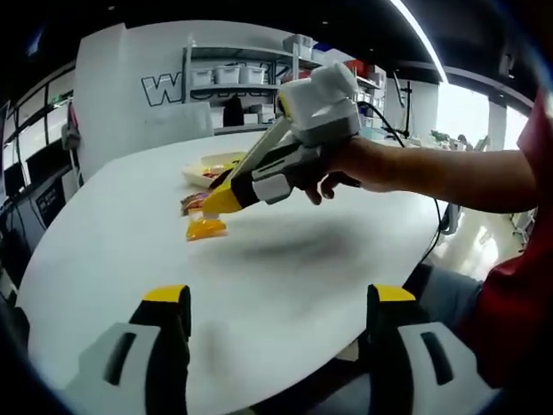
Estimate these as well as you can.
(1) Which of the two, pixel [341, 329] or pixel [359, 170], is further from the camera?
[A] pixel [359, 170]
[B] pixel [341, 329]
Solution: A
(2) How far apart are pixel [341, 329] and pixel [359, 170] in real space, point to point?
[A] 15.1 cm
[B] 56.1 cm
[C] 23.4 cm
[D] 36.3 cm
Solution: A
(3) Determine whether pixel [356, 68] is positioned farther from the camera than pixel [241, 67].
[A] Yes
[B] No
Solution: A
(4) Can you tell how far pixel [229, 184] is from the camera?
[A] 18.3 cm
[B] 30.1 cm
Solution: A
(5) Looking at this photo, what's the depth of pixel [351, 67]?
[A] 311.8 cm
[B] 188.6 cm
[C] 114.0 cm
[D] 69.0 cm
Solution: A
(6) Depth of pixel [282, 287] from the viewer?
[A] 25.5 cm
[B] 10.9 cm
[C] 16.6 cm
Solution: C
(7) Pixel [229, 184] is how far from pixel [356, 68]?
[A] 222.1 cm
[B] 434.3 cm
Solution: B
